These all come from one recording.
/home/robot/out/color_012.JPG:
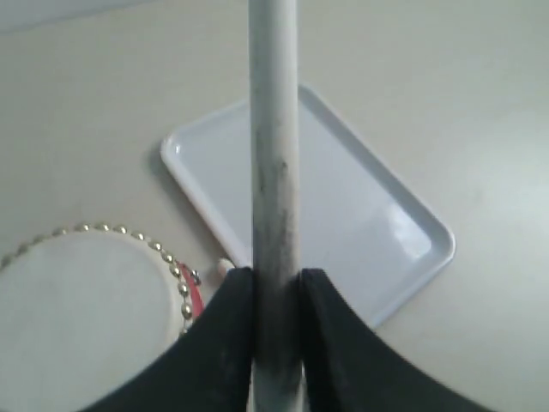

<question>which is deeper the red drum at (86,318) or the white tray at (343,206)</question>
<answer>The white tray</answer>
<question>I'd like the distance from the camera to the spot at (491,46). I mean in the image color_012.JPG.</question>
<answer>~23.7 inches</answer>
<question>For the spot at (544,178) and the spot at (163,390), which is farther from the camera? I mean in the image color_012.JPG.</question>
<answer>The spot at (544,178)</answer>
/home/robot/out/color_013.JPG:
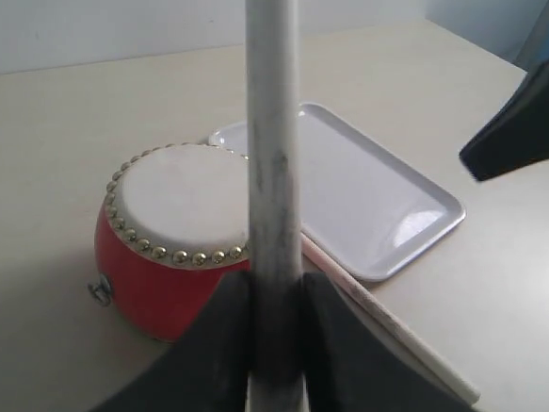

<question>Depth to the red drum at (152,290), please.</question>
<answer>~11.2 inches</answer>
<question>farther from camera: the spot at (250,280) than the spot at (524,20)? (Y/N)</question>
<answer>N</answer>
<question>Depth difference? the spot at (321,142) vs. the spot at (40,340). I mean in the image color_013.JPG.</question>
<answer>~9.7 inches</answer>
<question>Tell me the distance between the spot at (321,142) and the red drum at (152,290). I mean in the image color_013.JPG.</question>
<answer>~13.8 inches</answer>
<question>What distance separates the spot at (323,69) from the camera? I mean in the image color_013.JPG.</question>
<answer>~28.9 inches</answer>
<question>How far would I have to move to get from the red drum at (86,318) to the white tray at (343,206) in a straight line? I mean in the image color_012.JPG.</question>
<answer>~10.3 inches</answer>
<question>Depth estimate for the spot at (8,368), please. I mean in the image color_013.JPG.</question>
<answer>~12.6 inches</answer>
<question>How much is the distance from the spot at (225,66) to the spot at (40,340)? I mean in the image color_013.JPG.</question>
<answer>~18.7 inches</answer>
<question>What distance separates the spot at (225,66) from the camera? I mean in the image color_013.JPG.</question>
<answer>~27.2 inches</answer>
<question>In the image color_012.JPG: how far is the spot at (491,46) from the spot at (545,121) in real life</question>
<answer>~5.5 inches</answer>
